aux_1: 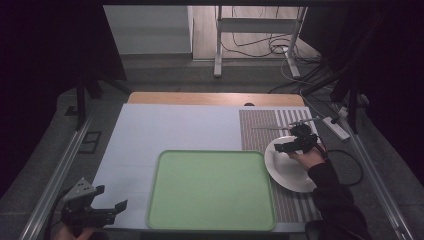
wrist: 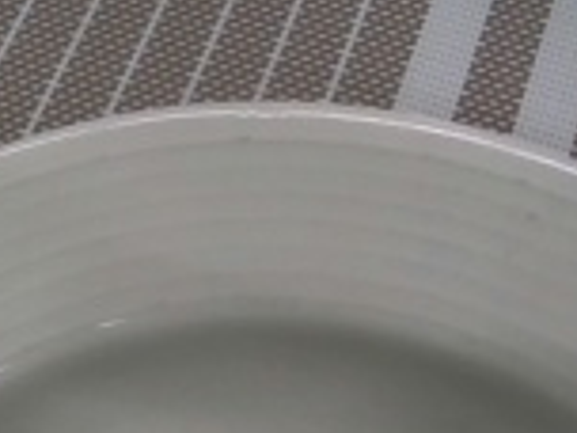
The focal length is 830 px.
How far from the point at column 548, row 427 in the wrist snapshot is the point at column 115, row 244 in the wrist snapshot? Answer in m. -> I get 0.066 metres.
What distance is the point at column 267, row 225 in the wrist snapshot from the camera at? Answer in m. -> About 0.119 metres.
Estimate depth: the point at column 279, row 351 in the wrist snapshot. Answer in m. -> The point at column 279, row 351 in the wrist snapshot sits about 0.121 metres away.
